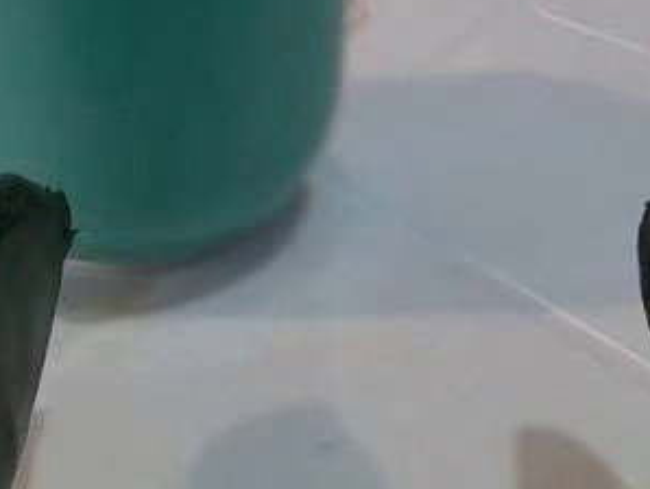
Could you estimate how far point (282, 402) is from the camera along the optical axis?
12.7 centimetres

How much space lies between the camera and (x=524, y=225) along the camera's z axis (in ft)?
0.541

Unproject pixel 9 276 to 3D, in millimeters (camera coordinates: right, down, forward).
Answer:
(-29, 3, 81)

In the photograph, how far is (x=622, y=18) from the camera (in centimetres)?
24.5

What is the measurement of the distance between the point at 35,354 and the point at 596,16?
0.199 metres

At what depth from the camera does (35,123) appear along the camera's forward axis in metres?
0.116

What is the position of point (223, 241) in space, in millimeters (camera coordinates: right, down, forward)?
(-18, -1, 153)

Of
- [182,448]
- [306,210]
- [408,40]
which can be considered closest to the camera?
[182,448]

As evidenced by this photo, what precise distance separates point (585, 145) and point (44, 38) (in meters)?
0.123

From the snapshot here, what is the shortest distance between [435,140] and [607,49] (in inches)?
2.80

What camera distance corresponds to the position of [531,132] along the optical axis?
7.57 inches

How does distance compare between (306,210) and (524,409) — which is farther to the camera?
(306,210)

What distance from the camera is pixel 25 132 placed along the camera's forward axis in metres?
0.117

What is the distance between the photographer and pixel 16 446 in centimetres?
8.8

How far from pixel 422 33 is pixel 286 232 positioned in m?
0.094

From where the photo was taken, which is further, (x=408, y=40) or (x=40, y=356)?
(x=408, y=40)

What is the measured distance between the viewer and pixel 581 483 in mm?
121

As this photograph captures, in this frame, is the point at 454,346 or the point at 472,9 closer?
the point at 454,346

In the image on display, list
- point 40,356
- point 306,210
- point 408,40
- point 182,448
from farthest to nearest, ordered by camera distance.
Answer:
point 408,40
point 306,210
point 182,448
point 40,356

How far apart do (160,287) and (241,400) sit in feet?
0.087

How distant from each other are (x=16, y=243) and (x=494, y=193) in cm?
11.0

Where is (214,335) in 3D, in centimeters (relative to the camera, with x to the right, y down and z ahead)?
(-1.7, 1.4, 13.6)

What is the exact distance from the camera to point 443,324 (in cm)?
14.3
